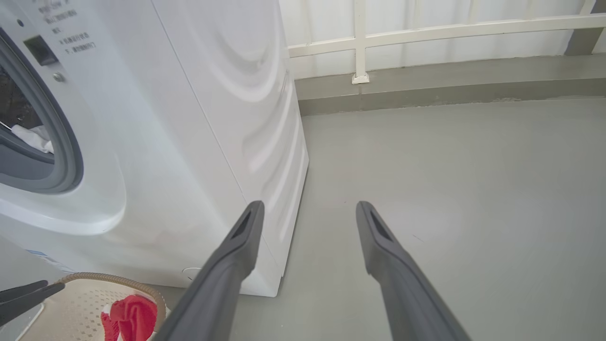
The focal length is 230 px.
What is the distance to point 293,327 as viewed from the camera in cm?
43.6

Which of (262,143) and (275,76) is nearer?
(262,143)

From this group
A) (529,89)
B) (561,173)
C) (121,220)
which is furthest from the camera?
(529,89)

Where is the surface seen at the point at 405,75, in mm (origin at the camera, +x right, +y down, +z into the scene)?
(459, -513, 1024)

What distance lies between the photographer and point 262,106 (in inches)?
15.59

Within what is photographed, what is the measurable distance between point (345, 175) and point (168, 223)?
52.7 cm

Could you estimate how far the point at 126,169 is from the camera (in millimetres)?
243

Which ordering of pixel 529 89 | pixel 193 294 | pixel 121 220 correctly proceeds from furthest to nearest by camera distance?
pixel 529 89, pixel 121 220, pixel 193 294

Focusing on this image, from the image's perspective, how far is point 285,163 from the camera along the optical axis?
1.704ft

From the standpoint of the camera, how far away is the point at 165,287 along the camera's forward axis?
1.691 ft

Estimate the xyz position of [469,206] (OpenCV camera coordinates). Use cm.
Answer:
(41.3, 4.0, 56.2)

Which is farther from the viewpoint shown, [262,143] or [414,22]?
[414,22]

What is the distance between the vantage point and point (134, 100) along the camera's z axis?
0.183 m

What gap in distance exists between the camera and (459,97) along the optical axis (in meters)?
0.897

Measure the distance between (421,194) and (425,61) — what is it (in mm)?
806

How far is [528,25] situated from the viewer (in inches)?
31.31

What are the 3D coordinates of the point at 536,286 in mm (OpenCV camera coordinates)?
(433, 179, 407)

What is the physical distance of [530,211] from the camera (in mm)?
518

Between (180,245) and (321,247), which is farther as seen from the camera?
(321,247)

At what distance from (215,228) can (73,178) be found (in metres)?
0.212

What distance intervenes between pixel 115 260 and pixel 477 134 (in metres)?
1.049

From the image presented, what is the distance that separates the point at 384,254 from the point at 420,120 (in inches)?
37.24

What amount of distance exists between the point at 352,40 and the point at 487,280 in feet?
3.130
